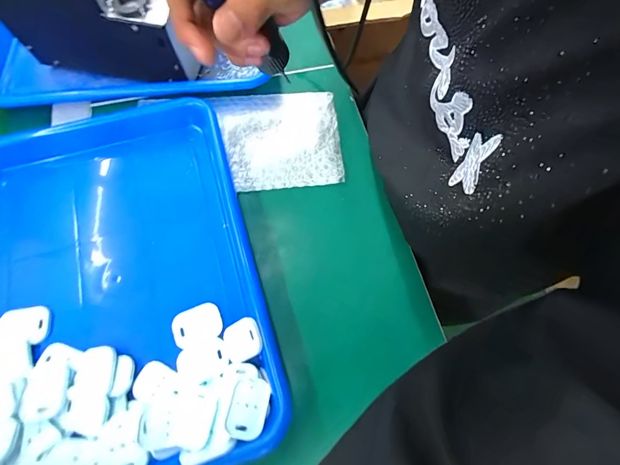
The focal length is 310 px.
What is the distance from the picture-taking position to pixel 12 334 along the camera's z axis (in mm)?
254

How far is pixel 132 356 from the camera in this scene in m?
0.255

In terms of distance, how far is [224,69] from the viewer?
36.1 centimetres

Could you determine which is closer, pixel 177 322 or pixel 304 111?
pixel 177 322

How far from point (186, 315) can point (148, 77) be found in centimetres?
47.4

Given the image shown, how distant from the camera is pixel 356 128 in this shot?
1.157 ft

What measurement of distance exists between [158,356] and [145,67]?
497 millimetres

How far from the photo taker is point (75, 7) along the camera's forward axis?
400 millimetres

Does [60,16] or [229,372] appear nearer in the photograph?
[229,372]

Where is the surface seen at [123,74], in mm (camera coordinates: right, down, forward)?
(-298, -253, 499)

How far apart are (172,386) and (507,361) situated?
24.9 centimetres

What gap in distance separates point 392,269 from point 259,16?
228 millimetres

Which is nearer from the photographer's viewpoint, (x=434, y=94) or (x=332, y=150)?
(x=434, y=94)

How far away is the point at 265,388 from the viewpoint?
0.238m

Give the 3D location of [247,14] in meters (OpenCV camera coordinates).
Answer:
(-0.039, -0.137, 0.195)

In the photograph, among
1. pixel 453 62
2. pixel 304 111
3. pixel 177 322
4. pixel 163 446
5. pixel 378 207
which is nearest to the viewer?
pixel 453 62

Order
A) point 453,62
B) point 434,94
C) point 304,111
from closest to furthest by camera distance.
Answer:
point 453,62 < point 434,94 < point 304,111

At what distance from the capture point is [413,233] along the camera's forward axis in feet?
0.978

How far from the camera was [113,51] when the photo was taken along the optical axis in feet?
1.548

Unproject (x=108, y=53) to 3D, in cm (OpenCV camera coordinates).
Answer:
(-30.0, -26.7, 46.4)

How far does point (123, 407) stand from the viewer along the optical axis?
0.778 ft

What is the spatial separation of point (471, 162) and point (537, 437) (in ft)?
0.451

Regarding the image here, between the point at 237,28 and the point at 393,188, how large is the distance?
190 mm
